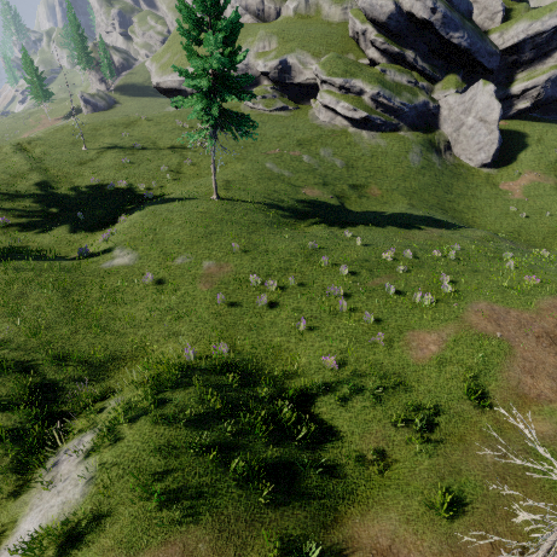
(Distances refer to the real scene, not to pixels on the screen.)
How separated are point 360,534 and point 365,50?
5302cm

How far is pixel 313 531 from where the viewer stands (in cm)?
1007

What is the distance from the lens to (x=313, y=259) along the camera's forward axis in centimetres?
2282

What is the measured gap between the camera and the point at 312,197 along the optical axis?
3314 cm

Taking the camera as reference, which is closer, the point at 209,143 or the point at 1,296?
the point at 1,296

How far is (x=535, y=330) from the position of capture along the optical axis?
1610 cm

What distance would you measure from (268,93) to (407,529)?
4980 cm

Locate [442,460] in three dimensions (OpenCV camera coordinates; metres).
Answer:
(5.24, 5.77, 11.72)

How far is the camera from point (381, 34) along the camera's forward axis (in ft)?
150

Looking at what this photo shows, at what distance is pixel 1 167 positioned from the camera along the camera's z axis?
33845 millimetres

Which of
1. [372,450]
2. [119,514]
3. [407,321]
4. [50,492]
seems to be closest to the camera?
[119,514]

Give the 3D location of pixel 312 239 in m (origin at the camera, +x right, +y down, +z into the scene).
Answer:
(2.34, -2.53, 25.33)

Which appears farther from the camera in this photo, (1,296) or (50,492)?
(1,296)

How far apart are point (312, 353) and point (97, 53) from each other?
3407 inches

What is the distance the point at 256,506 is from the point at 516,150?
50958 millimetres

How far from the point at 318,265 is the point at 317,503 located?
44.3 ft

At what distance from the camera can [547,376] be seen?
46.9 ft

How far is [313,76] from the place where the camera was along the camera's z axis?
162 feet

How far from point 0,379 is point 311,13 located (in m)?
59.1

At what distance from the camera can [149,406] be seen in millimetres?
12849

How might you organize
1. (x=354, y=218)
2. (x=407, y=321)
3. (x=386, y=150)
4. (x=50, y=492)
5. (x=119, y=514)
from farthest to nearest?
(x=386, y=150), (x=354, y=218), (x=407, y=321), (x=50, y=492), (x=119, y=514)

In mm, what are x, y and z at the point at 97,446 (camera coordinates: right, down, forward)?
(-5124, 4821, 11453)
